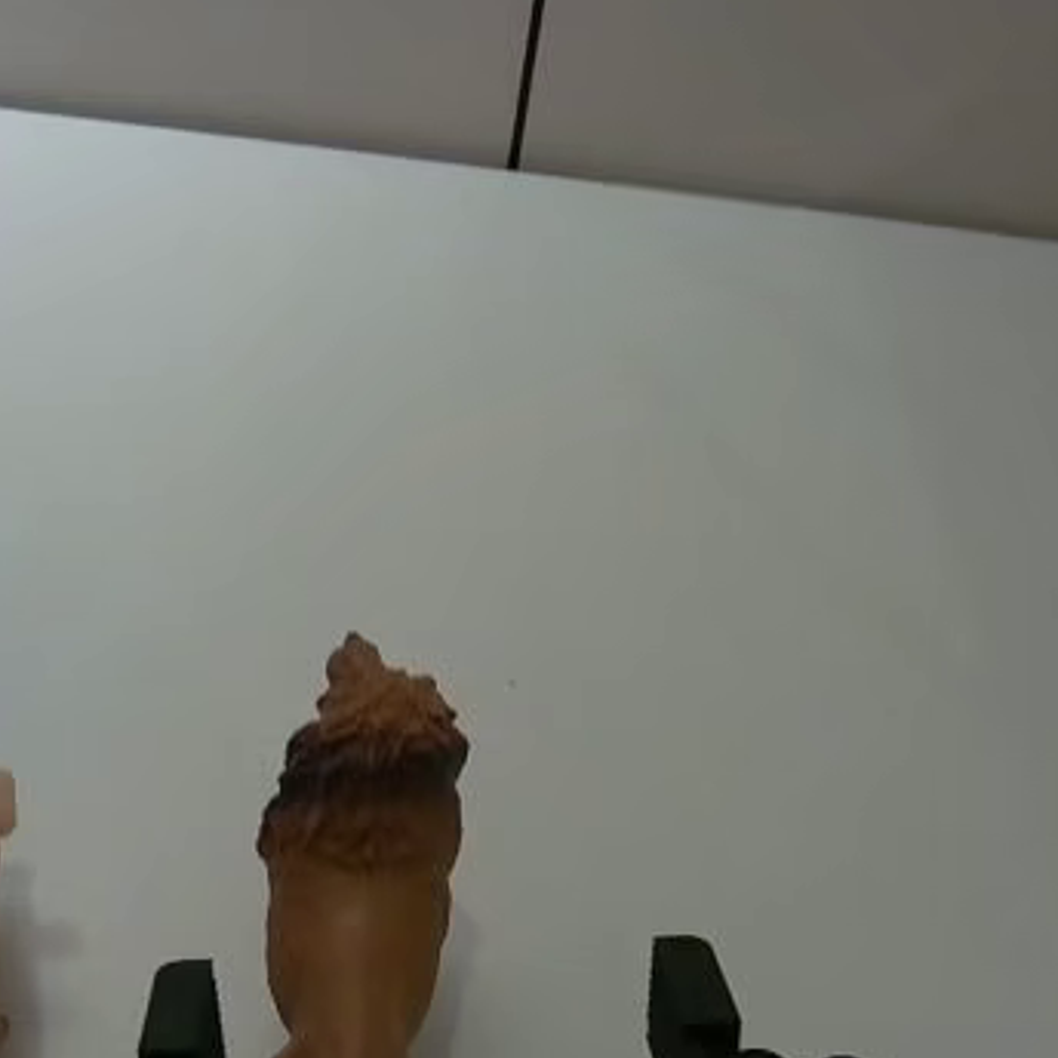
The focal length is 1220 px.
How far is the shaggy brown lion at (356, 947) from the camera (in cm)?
18.5
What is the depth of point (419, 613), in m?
0.323
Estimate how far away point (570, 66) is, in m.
0.480
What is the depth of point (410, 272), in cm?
43.9
